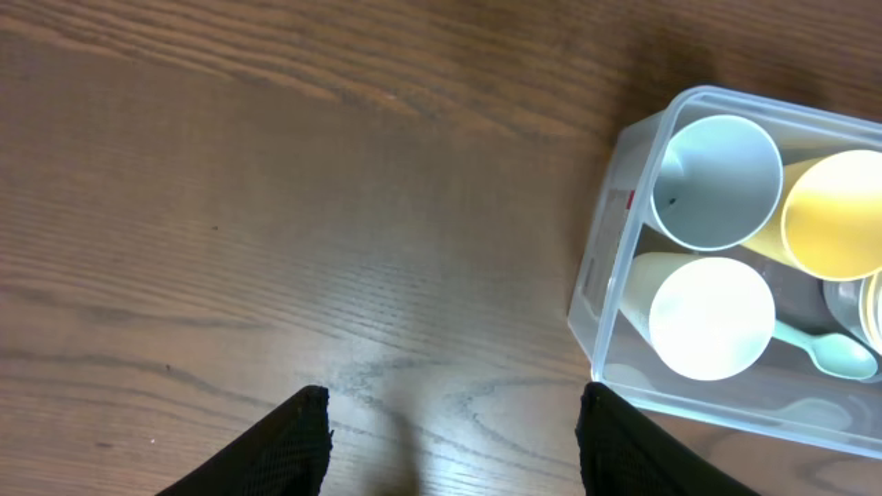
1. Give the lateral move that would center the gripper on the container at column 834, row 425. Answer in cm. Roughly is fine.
With respect to the gripper tips, the lateral displacement of the container at column 834, row 425 is 27 cm right.
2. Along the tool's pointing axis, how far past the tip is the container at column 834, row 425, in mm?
The axial distance from the jaws to the container at column 834, row 425 is 150 mm.
